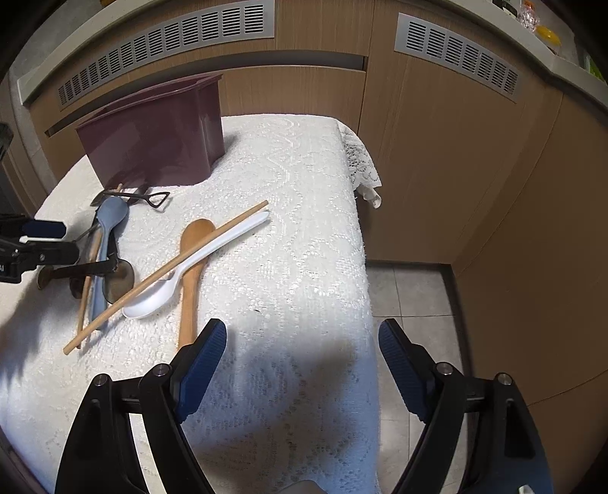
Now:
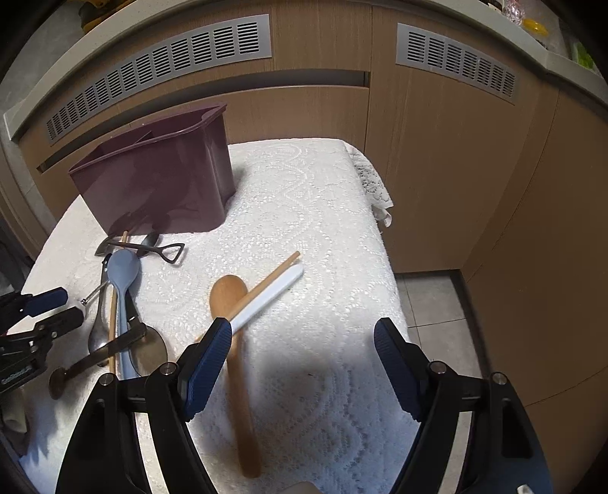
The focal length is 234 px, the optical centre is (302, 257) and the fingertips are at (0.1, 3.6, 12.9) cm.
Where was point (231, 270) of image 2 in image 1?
[206, 215]
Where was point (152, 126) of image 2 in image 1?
[154, 90]
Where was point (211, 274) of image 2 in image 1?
[187, 219]
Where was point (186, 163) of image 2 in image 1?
[178, 121]
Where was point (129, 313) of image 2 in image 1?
[110, 249]
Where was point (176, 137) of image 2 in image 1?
[172, 96]
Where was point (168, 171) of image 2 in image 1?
[162, 128]
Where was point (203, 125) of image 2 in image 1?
[196, 87]
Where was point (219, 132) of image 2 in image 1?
[213, 98]
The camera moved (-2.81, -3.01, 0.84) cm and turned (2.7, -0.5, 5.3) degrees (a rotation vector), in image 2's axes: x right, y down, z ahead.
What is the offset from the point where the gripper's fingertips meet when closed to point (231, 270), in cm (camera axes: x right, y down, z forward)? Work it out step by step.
Same point in image 1: (206, 215)
Lens distortion: small
With the camera's turn undone = (206, 215) rotated by (-2.7, 0.5, -5.3) degrees = (206, 235)
Parallax in y = 235 - 270 = -35 px
Pixels from centre = 235 - 257 = -22 px
Depth = (focal length * move down - pixels from centre * move ahead) / parallax = (234 * (-3.01) - (-22) * 0.84) / (-35) = (-704.34 - (-18.48)) / (-35) = -685.86 / (-35) = 19.6 cm
Right of the camera: about -6.1 cm
Down from the camera: about 1.1 cm
From the fingertips = (right, down, depth) - fingertips = (-6.1, 1.1, 19.6) - (0.1, 3.6, 12.9) = (-6.2, -2.5, 6.7) cm
Would the fingertips close on that exact spot? no
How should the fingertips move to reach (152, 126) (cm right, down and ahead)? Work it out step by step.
Same point in image 1: (154, 90)
Lens distortion: too large to triangulate
Depth by eye: about 19.2 cm
Right of the camera: about -16.8 cm
Down from the camera: about -14.6 cm
From the fingertips = (right, down, depth) - fingertips = (-16.8, -14.6, 19.2) - (0.1, 3.6, 12.9) = (-16.9, -18.2, 6.3) cm
Would the fingertips close on that exact spot? no
